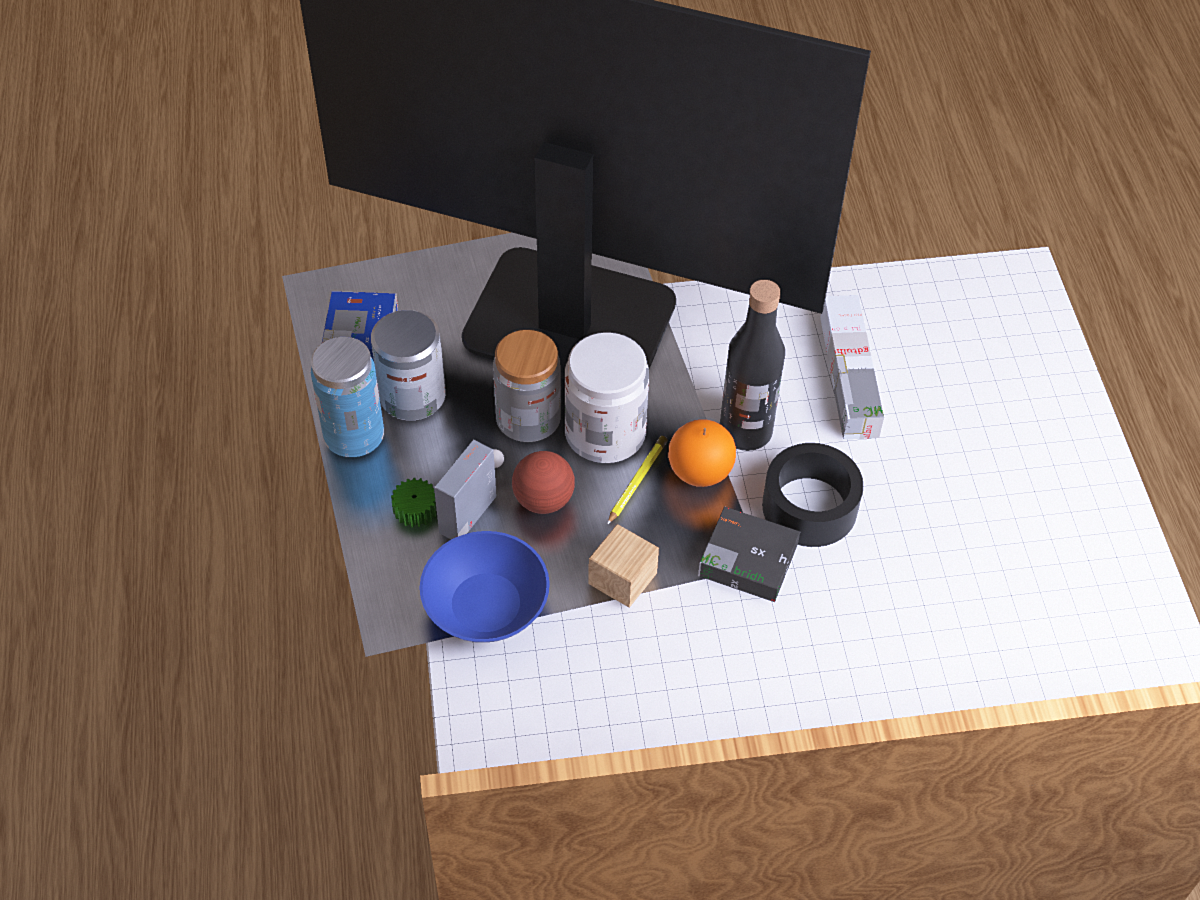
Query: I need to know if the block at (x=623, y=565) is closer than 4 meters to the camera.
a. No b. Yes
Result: b
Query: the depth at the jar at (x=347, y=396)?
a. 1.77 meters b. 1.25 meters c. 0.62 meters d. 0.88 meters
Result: a
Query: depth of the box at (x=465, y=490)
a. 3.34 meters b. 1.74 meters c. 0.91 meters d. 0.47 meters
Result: b
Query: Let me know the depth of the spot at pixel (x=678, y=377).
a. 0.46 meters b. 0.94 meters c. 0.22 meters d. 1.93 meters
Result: d
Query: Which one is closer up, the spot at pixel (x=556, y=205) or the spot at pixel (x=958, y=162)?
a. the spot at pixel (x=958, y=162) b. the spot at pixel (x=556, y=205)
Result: b
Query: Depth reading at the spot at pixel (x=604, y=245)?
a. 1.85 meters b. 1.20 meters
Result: a
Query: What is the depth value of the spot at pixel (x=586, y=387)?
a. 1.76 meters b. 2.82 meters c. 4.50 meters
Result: a
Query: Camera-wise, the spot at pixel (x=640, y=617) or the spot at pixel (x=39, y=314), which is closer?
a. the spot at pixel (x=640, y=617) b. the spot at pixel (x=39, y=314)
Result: a
